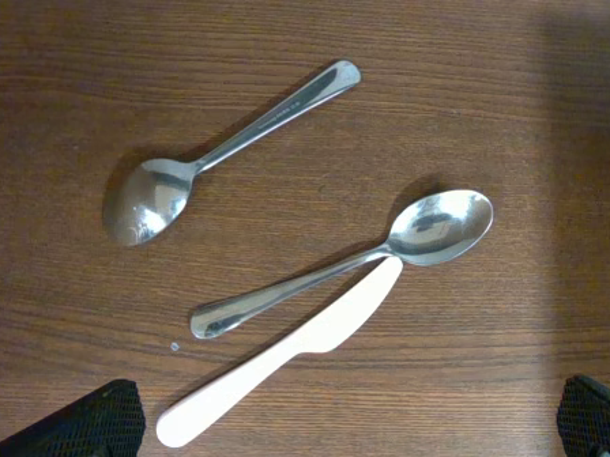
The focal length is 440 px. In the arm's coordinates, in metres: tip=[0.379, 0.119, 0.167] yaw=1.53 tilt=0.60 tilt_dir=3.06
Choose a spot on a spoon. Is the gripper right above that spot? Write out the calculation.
Spoon: at (441, 225)
Where the gripper would land: (343, 341)
Offset right in the image ≈ 0.060 m
Offset up in the image ≈ 0.073 m
Image right, in the arm's axes = (cos(yaw), sin(yaw)) = (cos(1.53), sin(1.53)) = (0.041, 0.999)
Image up, in the arm's axes = (-sin(yaw), cos(yaw)) = (-0.999, 0.041)
Move = offset right × image right + offset up × image up = 0.060 × (0.041, 0.999) + 0.073 × (-0.999, 0.041) = (-0.070, 0.063) m
Target = tip + move = (0.379, 0.119) + (-0.070, 0.063) = (0.309, 0.182) m
Distance to move = √((-0.070)² + 0.063²) = 0.094 m
Lined up (within 0.02 m)? 0.094 ≥ 0.02, so no
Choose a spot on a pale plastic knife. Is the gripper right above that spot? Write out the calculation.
Pale plastic knife: at (194, 414)
Where the gripper would land: (343, 341)
Offset right in the image ≈ -0.089 m
Offset up in the image ≈ -0.044 m
Image right, in the arm's axes = (cos(yaw), sin(yaw)) = (cos(1.53), sin(1.53)) = (0.041, 0.999)
Image up, in the arm's axes = (-sin(yaw), cos(yaw)) = (-0.999, 0.041)
Move = offset right × image right + offset up × image up = -0.089 × (0.041, 0.999) + (-0.044) × (-0.999, 0.041) = (0.040, -0.091) m
Target = tip + move = (0.379, 0.119) + (0.040, -0.091) = (0.419, 0.028) m
Distance to move = √(0.040² + (-0.091)²) = 0.099 m
Lined up (within 0.02 m)? 0.099 ≥ 0.02, so no
